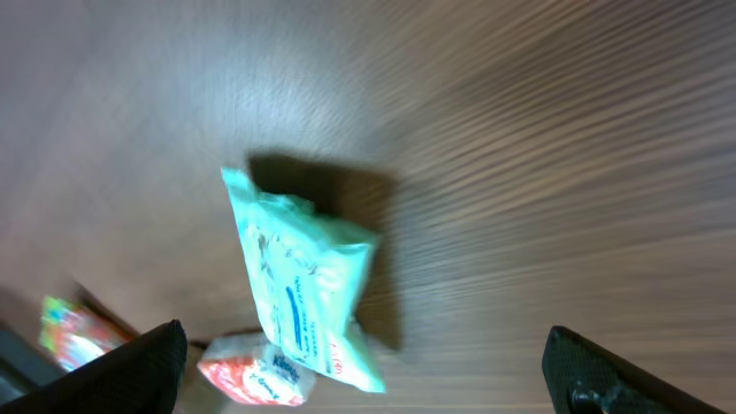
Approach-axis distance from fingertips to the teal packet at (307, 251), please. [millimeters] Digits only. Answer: 58
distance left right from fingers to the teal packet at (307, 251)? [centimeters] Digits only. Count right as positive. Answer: -2.3
